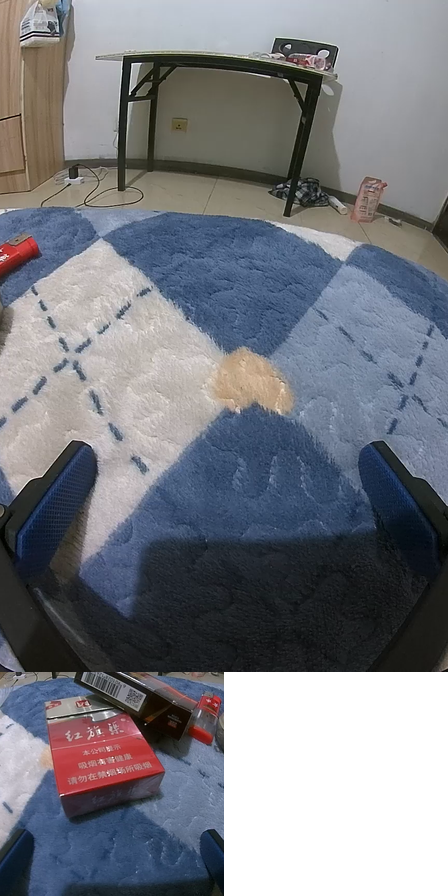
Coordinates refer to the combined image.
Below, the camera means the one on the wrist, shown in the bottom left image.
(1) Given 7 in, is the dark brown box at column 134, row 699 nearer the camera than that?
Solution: yep
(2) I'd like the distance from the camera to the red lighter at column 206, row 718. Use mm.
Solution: approx. 156 mm
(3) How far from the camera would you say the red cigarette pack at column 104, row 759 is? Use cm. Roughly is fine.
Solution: approx. 11 cm
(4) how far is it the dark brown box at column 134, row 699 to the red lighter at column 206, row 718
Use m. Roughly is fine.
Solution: approx. 0.08 m
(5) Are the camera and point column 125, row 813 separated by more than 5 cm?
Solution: yep
